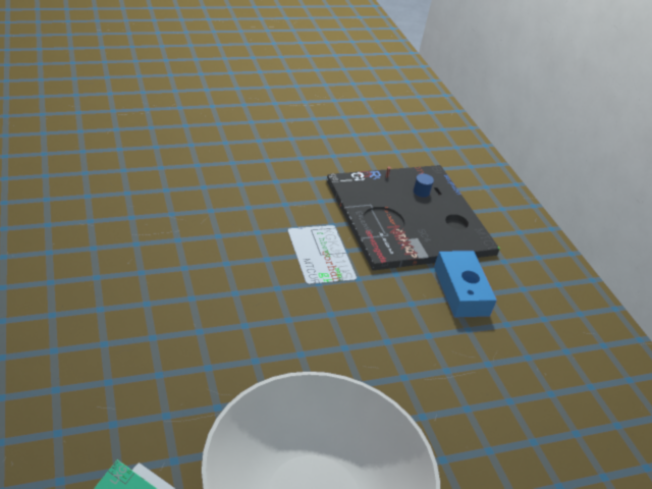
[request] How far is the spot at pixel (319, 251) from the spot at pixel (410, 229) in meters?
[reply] 0.108
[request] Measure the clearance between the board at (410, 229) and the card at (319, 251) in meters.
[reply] 0.017
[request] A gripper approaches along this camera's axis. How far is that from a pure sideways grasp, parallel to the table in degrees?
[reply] 41
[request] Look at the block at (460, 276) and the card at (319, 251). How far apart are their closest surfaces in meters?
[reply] 0.089
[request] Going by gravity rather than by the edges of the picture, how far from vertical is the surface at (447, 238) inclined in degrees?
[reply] 90
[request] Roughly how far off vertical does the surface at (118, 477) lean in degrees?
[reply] 73
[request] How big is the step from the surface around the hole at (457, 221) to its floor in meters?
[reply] 0.008
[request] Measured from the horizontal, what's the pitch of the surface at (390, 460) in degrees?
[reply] 42
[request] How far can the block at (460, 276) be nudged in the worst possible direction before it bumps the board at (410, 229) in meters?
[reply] 0.006
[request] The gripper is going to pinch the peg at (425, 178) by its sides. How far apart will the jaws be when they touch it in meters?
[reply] 0.020
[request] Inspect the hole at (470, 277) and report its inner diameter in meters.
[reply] 0.019
